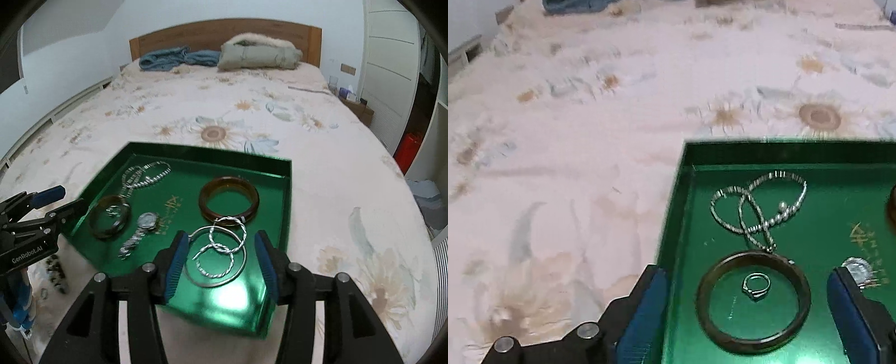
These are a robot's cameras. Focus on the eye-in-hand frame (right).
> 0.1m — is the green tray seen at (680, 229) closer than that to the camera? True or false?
False.
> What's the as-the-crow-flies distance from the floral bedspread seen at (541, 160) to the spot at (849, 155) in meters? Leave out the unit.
0.360
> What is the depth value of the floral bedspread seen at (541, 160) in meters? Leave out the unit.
0.372
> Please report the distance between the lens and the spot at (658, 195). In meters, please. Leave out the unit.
0.285
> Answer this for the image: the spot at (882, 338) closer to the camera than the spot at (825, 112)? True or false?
True.
